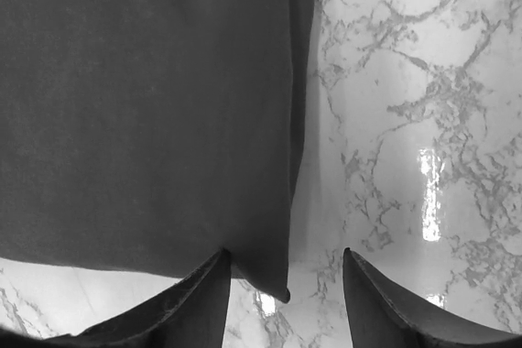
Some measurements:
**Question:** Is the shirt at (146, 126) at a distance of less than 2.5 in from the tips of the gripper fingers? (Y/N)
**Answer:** N

